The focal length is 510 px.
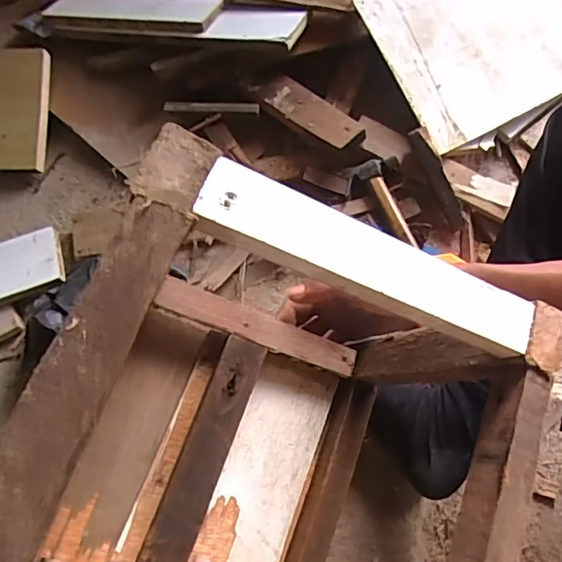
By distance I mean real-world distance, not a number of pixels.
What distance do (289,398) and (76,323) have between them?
27.6cm

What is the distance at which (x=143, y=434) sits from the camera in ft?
1.364

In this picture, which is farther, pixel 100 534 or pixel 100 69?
pixel 100 69

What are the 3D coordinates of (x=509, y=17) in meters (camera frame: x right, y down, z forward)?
(0.392, -0.447, 0.832)

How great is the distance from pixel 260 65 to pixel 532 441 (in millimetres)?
751

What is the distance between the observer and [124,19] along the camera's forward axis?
89.5 centimetres

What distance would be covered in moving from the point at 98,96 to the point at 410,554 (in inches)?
32.45

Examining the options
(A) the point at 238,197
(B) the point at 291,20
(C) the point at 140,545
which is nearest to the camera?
(A) the point at 238,197

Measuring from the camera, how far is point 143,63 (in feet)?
2.875

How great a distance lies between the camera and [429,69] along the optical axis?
0.789 meters

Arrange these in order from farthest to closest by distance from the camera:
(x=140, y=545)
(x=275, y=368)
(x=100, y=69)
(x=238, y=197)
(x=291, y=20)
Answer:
(x=100, y=69), (x=291, y=20), (x=275, y=368), (x=140, y=545), (x=238, y=197)

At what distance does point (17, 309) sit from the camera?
0.782 m

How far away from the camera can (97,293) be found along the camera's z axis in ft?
0.647

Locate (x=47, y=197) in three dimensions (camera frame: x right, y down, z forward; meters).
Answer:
(-0.344, -0.125, 0.877)

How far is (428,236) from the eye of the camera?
0.743 m

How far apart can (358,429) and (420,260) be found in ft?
0.767

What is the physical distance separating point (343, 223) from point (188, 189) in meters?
0.066

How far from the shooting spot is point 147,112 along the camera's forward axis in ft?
2.819

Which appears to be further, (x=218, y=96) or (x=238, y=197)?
(x=218, y=96)

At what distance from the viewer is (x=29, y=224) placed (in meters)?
0.863

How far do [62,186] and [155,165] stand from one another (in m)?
0.730

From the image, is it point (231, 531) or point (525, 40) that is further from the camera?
point (525, 40)

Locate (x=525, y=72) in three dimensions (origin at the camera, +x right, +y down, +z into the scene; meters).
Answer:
(0.416, -0.351, 0.818)
